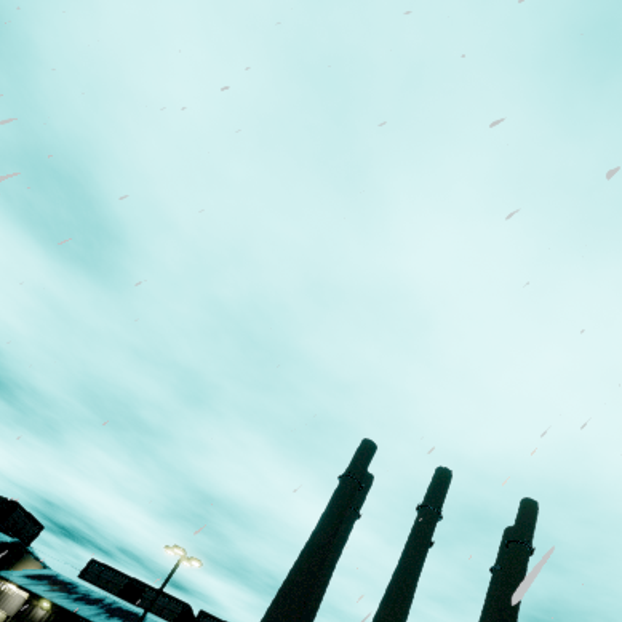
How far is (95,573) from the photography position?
155ft

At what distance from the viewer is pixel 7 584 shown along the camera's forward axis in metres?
40.9

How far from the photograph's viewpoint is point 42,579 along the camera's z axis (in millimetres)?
41211

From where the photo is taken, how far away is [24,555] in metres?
41.8

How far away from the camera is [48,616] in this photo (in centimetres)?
4185

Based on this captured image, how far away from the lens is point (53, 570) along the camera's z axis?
44735mm
